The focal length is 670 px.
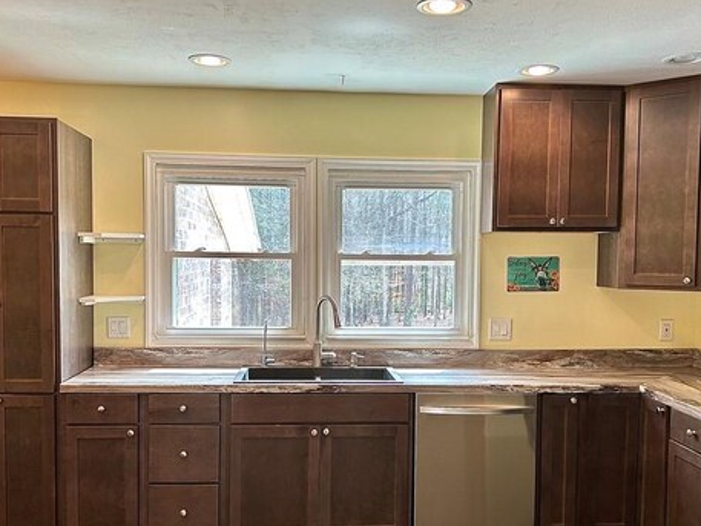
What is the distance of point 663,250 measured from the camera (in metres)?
3.48

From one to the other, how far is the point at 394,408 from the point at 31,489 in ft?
5.87

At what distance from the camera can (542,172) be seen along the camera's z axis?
11.8 feet

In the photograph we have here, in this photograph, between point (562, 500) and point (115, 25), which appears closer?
point (115, 25)

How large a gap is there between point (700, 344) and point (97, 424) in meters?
3.31

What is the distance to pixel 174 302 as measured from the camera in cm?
379

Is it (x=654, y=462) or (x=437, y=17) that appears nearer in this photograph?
(x=437, y=17)

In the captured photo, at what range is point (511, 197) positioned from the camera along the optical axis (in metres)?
3.59

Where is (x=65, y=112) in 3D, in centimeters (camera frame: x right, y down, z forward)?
(-154, -81, 369)

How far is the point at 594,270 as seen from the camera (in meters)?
3.89

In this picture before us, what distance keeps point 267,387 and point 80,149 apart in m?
1.58

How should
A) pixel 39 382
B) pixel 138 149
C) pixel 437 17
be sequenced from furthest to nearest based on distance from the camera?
pixel 138 149 > pixel 39 382 > pixel 437 17

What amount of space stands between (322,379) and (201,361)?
2.33 feet

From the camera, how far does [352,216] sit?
3886mm

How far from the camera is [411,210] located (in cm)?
392

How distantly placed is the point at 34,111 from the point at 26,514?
2.09 meters

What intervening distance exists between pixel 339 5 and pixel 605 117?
1751 mm

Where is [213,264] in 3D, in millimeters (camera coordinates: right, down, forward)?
(-774, 11, 3825)

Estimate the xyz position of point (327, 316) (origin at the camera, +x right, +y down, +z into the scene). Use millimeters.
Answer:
(-131, 308, 3835)

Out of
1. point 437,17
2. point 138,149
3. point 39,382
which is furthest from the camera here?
point 138,149

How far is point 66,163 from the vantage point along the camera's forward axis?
3.31m

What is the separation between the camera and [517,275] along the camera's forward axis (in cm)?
389
